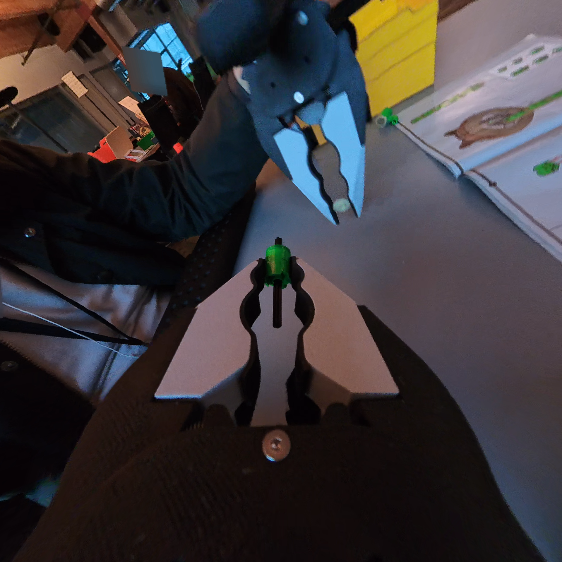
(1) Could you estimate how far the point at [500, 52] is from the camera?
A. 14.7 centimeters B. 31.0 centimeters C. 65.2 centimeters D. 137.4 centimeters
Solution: B
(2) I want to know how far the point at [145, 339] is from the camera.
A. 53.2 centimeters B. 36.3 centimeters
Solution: B
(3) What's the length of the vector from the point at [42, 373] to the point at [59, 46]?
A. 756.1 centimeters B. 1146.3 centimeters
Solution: A
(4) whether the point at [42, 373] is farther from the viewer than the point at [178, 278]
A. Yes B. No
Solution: B
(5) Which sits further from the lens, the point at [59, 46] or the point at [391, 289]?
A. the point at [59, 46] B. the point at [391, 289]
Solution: A
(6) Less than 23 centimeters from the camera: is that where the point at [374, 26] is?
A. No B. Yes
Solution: A
